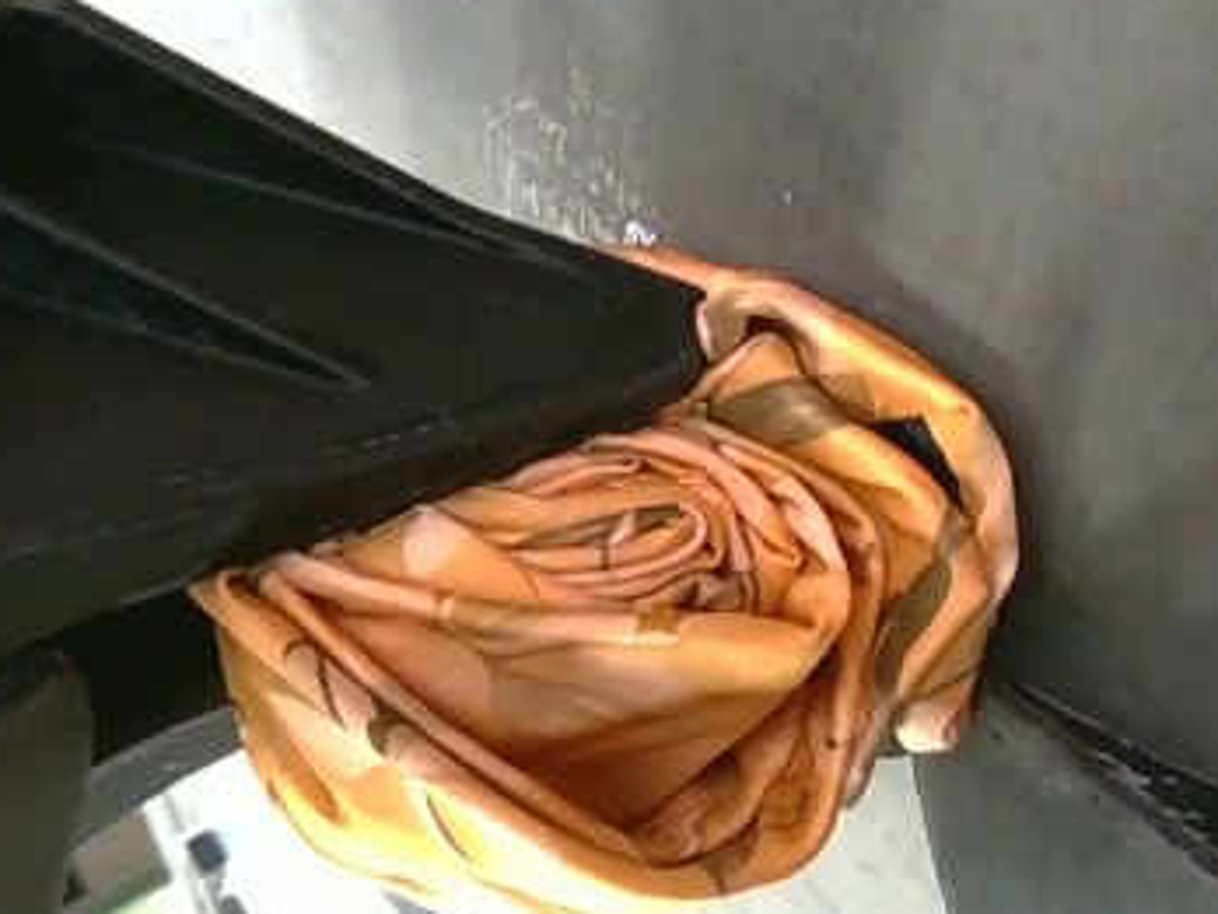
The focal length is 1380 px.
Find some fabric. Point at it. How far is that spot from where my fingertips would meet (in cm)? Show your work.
Where the fingertips would meet: pixel (504, 685), depth ≈ 14.9 cm
Fabric: pixel (596, 688), depth ≈ 12.6 cm
Ahead = object depth - fingertip depth = 12.6 - 14.9 = -2.3 cm
Right of the fingertips ≈ 0.9 cm
Down from the fingertips ≈ -0.3 cm
Straight-line distance = sqrt(ahead^2 + right^2 + down^2) = sqrt((-2.3)^2 + 0.9^2 + (-0.3)^2) = 2.5 cm
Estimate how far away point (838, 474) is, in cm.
13.0
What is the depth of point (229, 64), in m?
0.252
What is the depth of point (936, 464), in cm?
12.6
